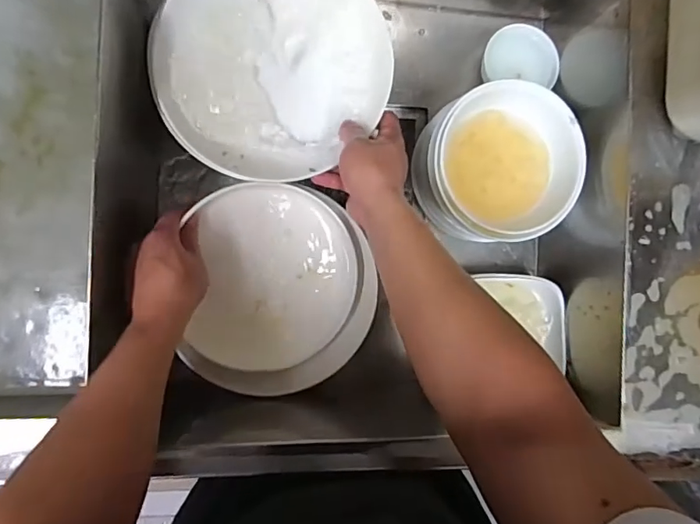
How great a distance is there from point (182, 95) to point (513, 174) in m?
0.405

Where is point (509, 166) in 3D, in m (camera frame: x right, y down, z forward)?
(0.204, -0.122, 0.622)

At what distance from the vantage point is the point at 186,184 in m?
0.664

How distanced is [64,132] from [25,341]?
0.216m

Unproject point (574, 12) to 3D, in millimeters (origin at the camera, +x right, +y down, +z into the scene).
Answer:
(304, -338, 644)

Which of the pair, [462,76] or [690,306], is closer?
[690,306]

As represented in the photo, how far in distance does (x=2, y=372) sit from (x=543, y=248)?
0.662m

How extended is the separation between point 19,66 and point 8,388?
1.074 feet

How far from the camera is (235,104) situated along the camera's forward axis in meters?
0.582

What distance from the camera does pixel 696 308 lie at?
546 mm

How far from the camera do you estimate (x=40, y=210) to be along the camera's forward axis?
1.772 feet

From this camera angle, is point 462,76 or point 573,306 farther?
point 462,76

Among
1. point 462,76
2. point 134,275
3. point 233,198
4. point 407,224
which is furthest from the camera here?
point 462,76

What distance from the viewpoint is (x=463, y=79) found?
0.720 meters

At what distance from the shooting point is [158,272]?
51.1 cm

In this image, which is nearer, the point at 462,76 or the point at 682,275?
the point at 682,275

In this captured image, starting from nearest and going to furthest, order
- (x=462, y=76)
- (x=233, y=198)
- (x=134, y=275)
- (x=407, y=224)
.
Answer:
1. (x=407, y=224)
2. (x=134, y=275)
3. (x=233, y=198)
4. (x=462, y=76)

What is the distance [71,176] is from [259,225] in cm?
20.4

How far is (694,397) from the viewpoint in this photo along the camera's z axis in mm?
553

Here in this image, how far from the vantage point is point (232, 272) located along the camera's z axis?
2.057 ft

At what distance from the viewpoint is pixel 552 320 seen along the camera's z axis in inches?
25.95

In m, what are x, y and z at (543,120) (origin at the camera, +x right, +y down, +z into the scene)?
(0.238, -0.174, 0.593)

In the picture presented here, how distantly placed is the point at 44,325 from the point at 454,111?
1.631 feet
